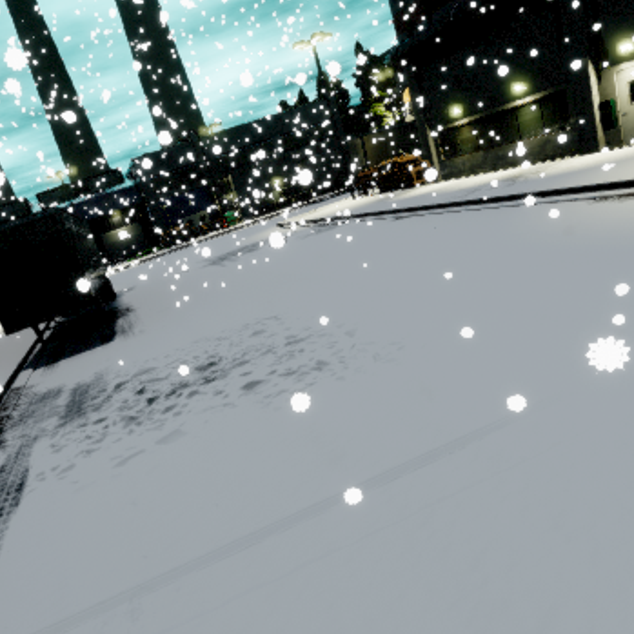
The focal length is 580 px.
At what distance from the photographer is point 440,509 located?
14.5 feet

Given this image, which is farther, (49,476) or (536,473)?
(49,476)

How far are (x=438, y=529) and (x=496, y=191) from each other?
17876mm

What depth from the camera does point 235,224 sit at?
214ft

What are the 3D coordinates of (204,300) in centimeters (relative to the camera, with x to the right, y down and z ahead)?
(-377, -45, 1908)

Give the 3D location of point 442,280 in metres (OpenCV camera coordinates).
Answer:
(2.40, -0.64, 11.75)

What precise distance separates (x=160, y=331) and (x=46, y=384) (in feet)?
11.2

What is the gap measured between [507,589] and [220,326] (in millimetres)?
11327

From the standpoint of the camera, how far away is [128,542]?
5255mm

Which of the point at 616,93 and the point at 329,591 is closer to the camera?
the point at 329,591

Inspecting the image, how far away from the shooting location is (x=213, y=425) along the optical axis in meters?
7.65

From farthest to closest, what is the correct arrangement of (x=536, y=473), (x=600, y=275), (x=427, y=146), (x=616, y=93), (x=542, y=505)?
(x=427, y=146)
(x=616, y=93)
(x=600, y=275)
(x=536, y=473)
(x=542, y=505)

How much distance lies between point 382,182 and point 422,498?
3395cm

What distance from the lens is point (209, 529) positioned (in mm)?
5055

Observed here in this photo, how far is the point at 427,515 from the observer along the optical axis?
4402 mm

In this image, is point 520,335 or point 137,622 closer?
point 137,622

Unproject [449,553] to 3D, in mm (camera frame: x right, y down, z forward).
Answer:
(900, 1637, 3911)

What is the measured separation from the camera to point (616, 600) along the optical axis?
3184mm

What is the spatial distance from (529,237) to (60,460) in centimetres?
1045

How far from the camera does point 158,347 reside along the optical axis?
13854 mm

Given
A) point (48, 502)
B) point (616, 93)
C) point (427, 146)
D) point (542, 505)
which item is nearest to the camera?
point (542, 505)

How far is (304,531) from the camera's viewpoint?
464 centimetres

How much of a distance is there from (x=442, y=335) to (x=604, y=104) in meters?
17.9
